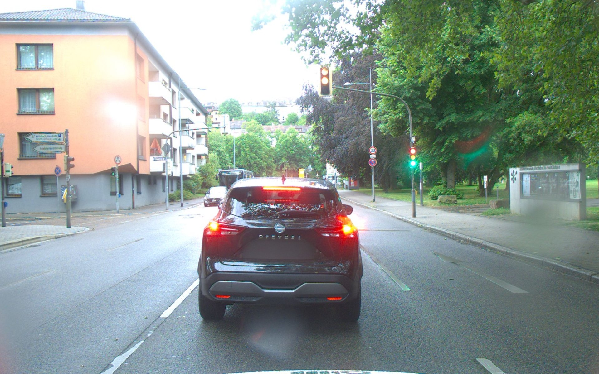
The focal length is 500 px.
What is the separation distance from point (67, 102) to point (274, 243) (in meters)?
32.3

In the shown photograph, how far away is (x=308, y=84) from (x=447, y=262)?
54.1 m

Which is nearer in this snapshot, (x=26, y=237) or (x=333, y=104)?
(x=26, y=237)

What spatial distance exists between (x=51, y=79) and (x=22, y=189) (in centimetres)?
725

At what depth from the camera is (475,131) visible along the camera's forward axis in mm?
32037

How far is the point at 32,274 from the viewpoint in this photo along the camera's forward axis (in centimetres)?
964

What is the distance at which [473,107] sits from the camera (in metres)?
32.4

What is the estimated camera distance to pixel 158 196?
4344cm

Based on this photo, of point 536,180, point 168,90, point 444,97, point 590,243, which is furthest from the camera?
point 168,90

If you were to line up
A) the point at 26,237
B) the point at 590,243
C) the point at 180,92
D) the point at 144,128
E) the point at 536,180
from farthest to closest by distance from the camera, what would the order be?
the point at 180,92
the point at 144,128
the point at 536,180
the point at 26,237
the point at 590,243

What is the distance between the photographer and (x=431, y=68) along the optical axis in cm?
1704

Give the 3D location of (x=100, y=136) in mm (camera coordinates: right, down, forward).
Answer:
(-13424, -3020, 33244)

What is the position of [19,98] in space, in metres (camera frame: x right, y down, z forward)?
(-18.70, -5.34, 33.06)

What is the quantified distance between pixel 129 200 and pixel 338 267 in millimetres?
32152

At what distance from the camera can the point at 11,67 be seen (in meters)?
32.8

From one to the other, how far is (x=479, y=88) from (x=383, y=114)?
644 centimetres

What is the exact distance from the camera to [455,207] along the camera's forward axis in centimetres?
2800

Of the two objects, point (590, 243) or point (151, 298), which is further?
point (590, 243)

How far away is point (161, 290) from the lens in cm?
744

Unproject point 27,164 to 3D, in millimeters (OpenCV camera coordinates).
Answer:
(-18089, -1191, 32894)

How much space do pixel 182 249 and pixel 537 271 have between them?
7892mm

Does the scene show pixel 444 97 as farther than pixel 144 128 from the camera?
No

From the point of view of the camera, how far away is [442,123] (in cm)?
3286
